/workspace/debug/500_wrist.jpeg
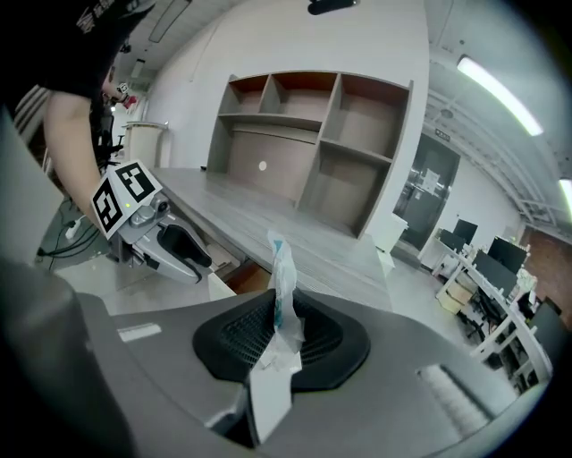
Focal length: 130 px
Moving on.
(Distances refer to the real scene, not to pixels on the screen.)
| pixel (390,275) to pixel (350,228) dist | 191 cm |
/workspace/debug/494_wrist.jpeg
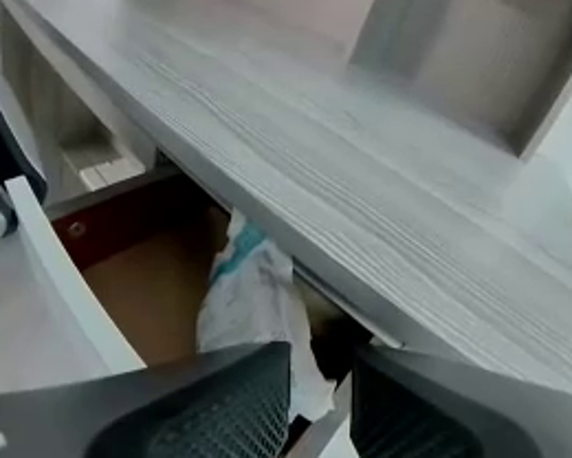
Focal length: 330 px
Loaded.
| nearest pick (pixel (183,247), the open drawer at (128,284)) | The open drawer at (128,284) |
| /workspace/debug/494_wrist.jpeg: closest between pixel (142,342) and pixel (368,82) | Pixel (142,342) |
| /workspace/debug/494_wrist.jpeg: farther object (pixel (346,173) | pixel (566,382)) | Pixel (346,173) |
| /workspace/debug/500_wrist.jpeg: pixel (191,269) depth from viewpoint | 16 cm |
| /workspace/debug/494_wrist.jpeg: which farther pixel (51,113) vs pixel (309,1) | Pixel (51,113) |
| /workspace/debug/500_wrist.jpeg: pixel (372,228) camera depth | 53 cm |
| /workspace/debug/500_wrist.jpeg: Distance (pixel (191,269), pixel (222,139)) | 82 cm |
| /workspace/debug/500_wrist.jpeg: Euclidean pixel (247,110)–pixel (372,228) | 92 cm |
